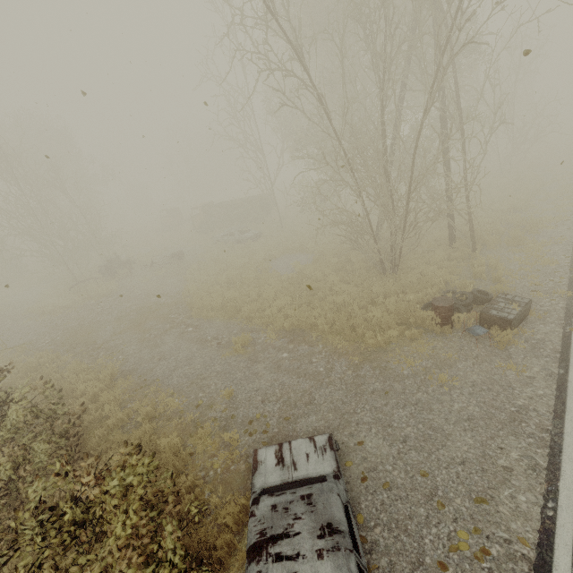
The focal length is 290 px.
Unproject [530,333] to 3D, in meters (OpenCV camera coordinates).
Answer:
(6.47, 1.25, 7.60)

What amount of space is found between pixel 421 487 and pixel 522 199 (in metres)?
16.9

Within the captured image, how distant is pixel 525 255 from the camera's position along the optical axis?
11328 mm

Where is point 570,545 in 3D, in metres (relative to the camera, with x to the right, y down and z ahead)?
(3.81, 3.48, 3.84)

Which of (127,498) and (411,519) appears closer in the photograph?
(127,498)

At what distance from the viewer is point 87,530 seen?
3996mm

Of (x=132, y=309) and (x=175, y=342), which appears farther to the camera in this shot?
(x=132, y=309)

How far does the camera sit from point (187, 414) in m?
7.89

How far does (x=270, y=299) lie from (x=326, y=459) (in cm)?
796

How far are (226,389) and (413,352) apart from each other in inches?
214

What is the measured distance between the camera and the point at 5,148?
19.5 meters

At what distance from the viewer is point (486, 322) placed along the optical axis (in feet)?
26.4

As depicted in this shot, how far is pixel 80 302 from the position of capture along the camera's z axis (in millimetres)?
18141

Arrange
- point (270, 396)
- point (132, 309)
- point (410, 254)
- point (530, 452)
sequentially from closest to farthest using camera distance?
point (530, 452) < point (270, 396) < point (410, 254) < point (132, 309)

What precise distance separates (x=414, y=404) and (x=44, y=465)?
25.6ft

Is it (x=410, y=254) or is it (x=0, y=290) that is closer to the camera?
(x=410, y=254)

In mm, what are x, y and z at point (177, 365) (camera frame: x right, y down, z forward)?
(-3809, 2774, 10031)

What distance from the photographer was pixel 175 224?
34.3 metres

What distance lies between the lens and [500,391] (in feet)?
20.6

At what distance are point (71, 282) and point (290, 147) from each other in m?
18.2

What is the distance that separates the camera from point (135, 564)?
11.6 feet

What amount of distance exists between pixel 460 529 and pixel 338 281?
9.20 m

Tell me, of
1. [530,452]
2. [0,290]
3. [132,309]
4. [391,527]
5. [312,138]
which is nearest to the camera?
[391,527]
